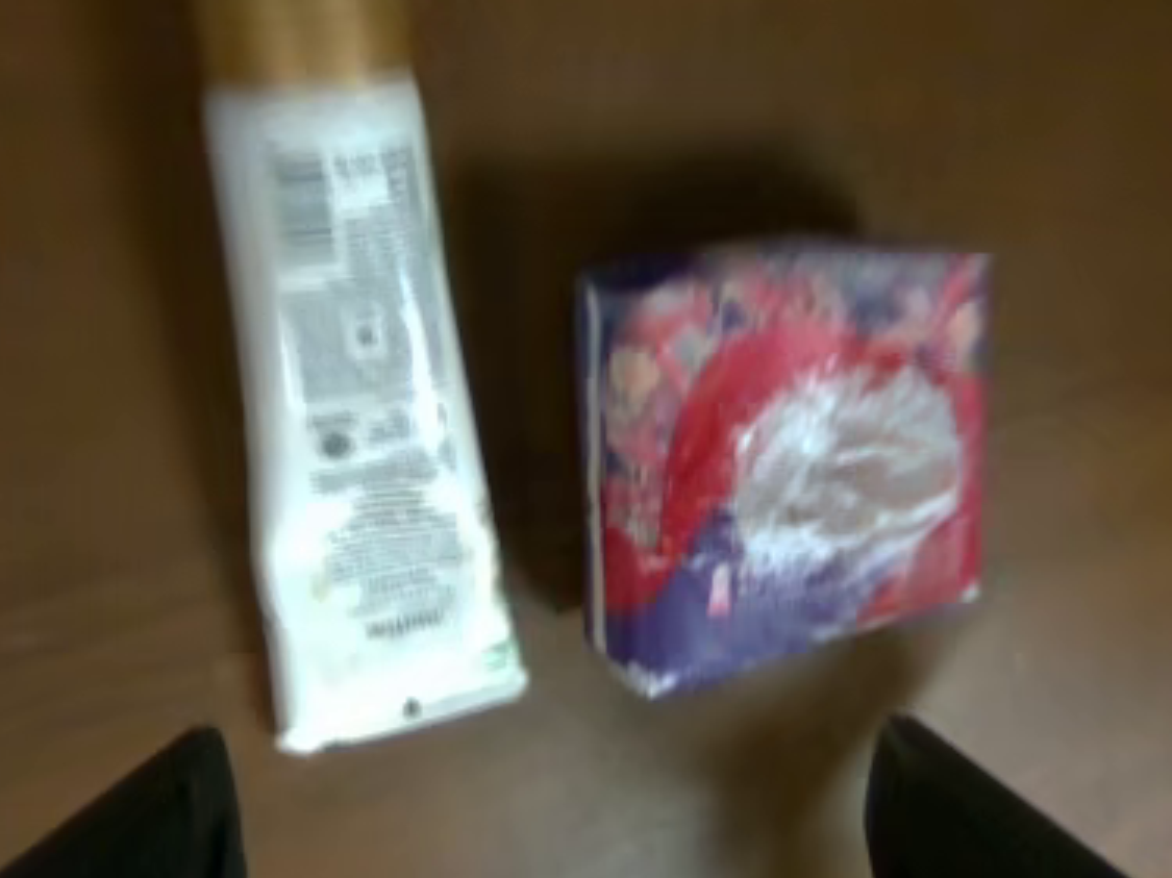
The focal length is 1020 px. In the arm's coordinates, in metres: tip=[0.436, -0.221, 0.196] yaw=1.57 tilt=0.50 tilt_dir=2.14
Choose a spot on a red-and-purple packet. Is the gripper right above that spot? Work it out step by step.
Red-and-purple packet: at (782, 357)
Going straight down, the gripper lands at: (255, 422)
Error right in the image ≈ 0.139 m
Error up in the image ≈ 0.014 m
Image right, in the arm's axes = (cos(yaw), sin(yaw)) = (cos(1.57), sin(1.57)) = (0.001, 1.000)
Image up, in the arm's axes = (-sin(yaw), cos(yaw)) = (-1.000, 0.001)
Move = error right * image right + error up * image up = 0.139 * (0.001, 1.000) + 0.014 * (-1.000, 0.001) = (-0.014, 0.139) m
Goal = tip + move = (0.436, -0.221) + (-0.014, 0.139) = (0.422, -0.082) m
Length of the move = sqrt((-0.014)^2 + 0.139^2) = 0.140 m
Lined up (within 0.02 m)? 0.140 >= 0.02, so no
